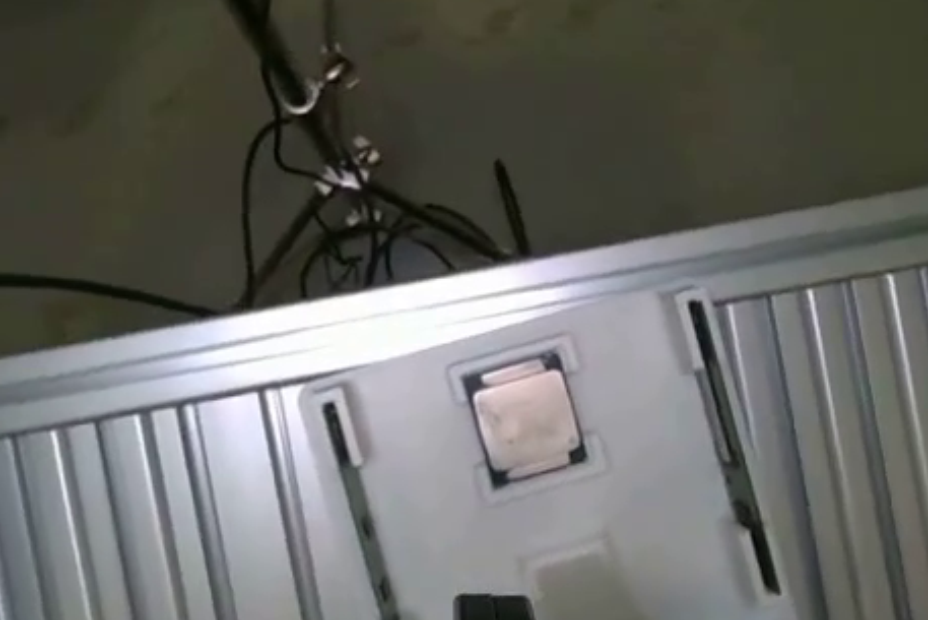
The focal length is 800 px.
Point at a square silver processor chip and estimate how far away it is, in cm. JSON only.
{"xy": [528, 431], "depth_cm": 35.8}
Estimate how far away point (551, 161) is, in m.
1.237
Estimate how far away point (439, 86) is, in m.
1.243
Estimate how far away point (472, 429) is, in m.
0.371
